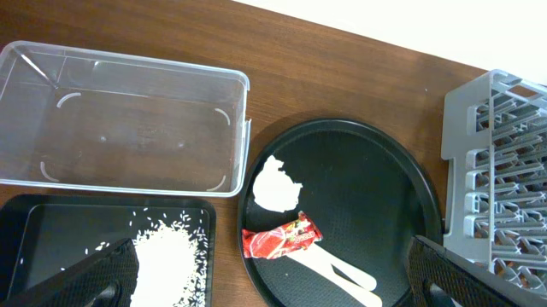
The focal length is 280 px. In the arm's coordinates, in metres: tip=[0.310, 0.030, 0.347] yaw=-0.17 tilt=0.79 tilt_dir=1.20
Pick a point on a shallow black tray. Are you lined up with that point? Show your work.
Shallow black tray: at (54, 226)
Where the gripper would land if lowered vertically: (229, 244)
Error right in the image ≈ -0.247 m
Error up in the image ≈ 0.021 m
Image right, in the arm's axes = (cos(yaw), sin(yaw)) = (cos(-0.17), sin(-0.17)) = (0.986, -0.169)
Image up, in the arm's axes = (-sin(yaw), cos(yaw)) = (0.169, 0.986)
Move = error right * image right + error up * image up = -0.247 * (0.986, -0.169) + 0.021 * (0.169, 0.986) = (-0.240, 0.062) m
New position = tip + move = (0.310, 0.030) + (-0.240, 0.062) = (0.070, 0.092) m
Distance to move = sqrt((-0.240)^2 + 0.062^2) = 0.248 m
Lined up (within 0.02 m)? 0.248 >= 0.02, so no
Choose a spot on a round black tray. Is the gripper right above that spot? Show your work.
Round black tray: at (367, 199)
Where the gripper would land if lowered vertically: (229, 244)
Error right in the image ≈ 0.243 m
Error up in the image ≈ 0.080 m
Image right, in the arm's axes = (cos(yaw), sin(yaw)) = (cos(-0.17), sin(-0.17)) = (0.986, -0.169)
Image up, in the arm's axes = (-sin(yaw), cos(yaw)) = (0.169, 0.986)
Move = error right * image right + error up * image up = 0.243 * (0.986, -0.169) + 0.080 * (0.169, 0.986) = (0.253, 0.038) m
New position = tip + move = (0.310, 0.030) + (0.253, 0.038) = (0.563, 0.068) m
Distance to move = sqrt(0.253^2 + 0.038^2) = 0.256 m
Lined up (within 0.02 m)? 0.256 >= 0.02, so no
